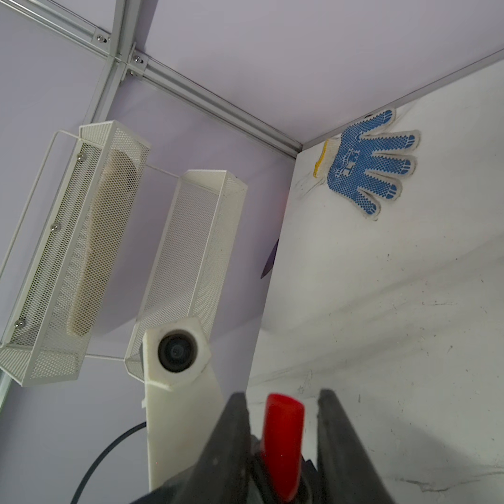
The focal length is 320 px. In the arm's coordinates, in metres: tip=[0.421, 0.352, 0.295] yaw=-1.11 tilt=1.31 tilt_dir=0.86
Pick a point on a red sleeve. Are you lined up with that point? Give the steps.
Red sleeve: at (285, 440)
Going straight down, the gripper lands at: (280, 408)
Offset right in the picture ~ 0.005 m
Offset up in the picture ~ -0.008 m
Picture right, in the arm's axes = (cos(yaw), sin(yaw)) = (cos(-1.11), sin(-1.11)) = (0.445, -0.896)
Picture up, in the arm's axes = (-sin(yaw), cos(yaw)) = (0.896, 0.445)
Move = offset right * picture right + offset up * picture up = 0.005 * (0.445, -0.896) + (-0.008) * (0.896, 0.445) = (-0.005, -0.008) m
Goal = tip + move = (0.421, 0.352) + (-0.005, -0.008) = (0.416, 0.344) m
Length of the move = sqrt((-0.005)**2 + (-0.008)**2) = 0.009 m
Lined up (within 0.02 m)? 0.009 < 0.02, so yes
